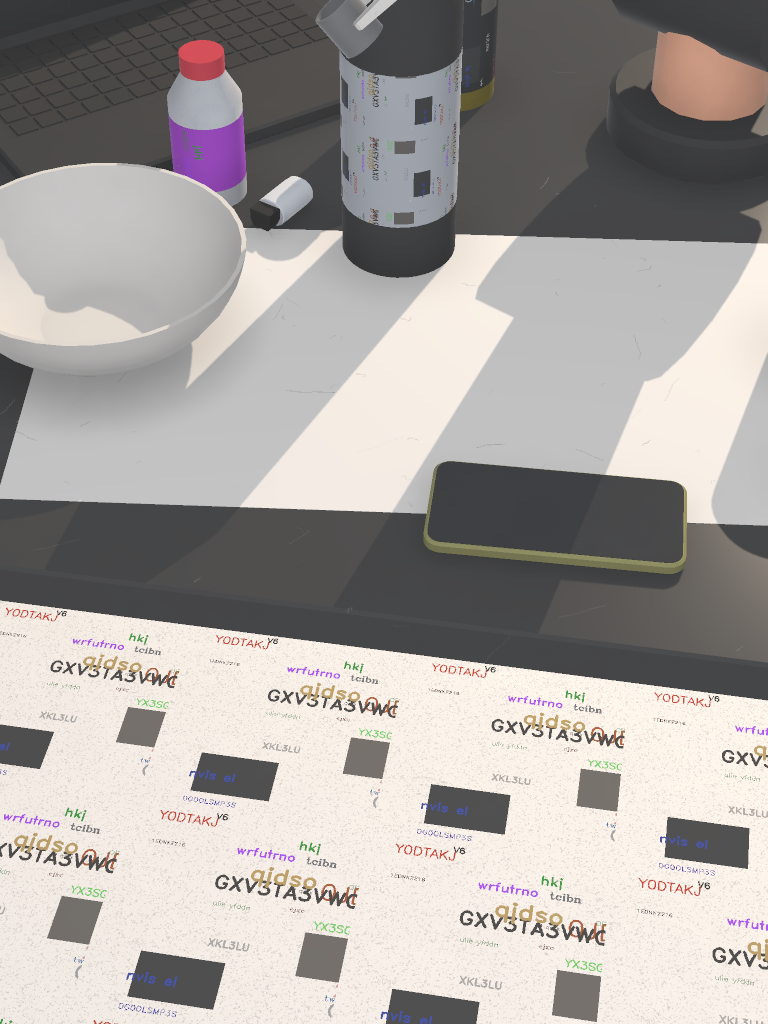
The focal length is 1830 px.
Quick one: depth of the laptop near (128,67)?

1.375 metres

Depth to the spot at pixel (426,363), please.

1.146 metres

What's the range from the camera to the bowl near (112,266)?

1.205 metres

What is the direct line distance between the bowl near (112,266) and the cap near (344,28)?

0.337 metres

